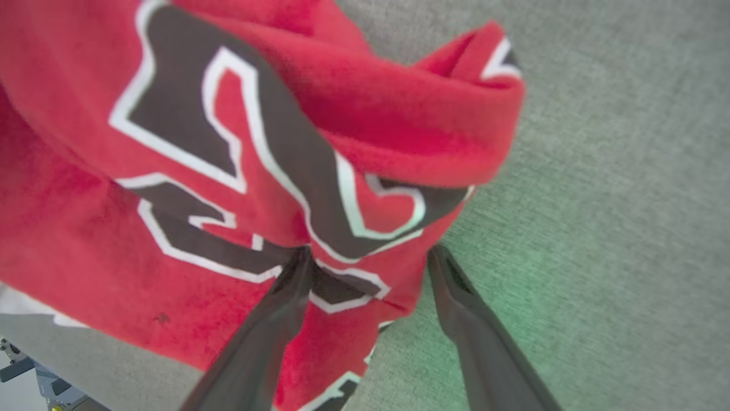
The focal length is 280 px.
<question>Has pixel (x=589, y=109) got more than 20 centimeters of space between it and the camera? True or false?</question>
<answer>False</answer>
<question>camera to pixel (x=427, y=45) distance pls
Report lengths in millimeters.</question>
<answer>83 millimeters</answer>
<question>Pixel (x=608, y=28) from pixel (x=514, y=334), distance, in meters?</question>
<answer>0.098 meters</answer>
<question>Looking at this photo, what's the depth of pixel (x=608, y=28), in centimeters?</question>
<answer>7.8 centimeters</answer>
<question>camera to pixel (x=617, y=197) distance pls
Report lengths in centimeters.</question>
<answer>8.4 centimeters</answer>
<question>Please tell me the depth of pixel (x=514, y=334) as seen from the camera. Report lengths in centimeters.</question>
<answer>9.4 centimeters</answer>
